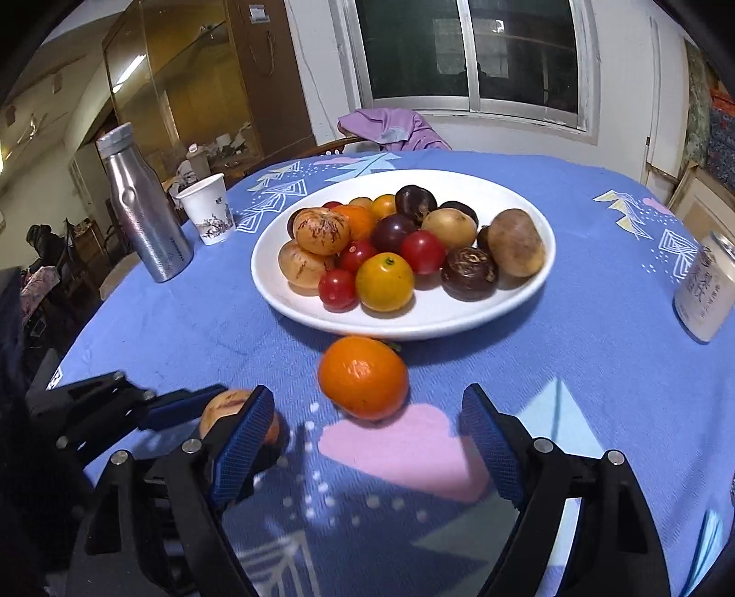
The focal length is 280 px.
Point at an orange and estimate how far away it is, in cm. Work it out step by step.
Pixel: (361, 374)
Opposite edges: (326, 351), (403, 403)
Size in pixels = √((403 − 326)² + (403 − 351)²) = 93 px
Real size ≈ 4.5 cm
Depth = focal length × real size / size in pixels = 280 × 4.5 / 93 = 13.5 cm
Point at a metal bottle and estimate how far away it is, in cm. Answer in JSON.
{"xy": [141, 206], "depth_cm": 23.5}
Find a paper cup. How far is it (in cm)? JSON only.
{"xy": [202, 199], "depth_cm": 29.2}
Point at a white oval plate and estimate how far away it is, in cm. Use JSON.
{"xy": [432, 313], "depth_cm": 18.3}
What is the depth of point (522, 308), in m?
0.185
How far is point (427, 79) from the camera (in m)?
0.994
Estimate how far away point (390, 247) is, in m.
0.200
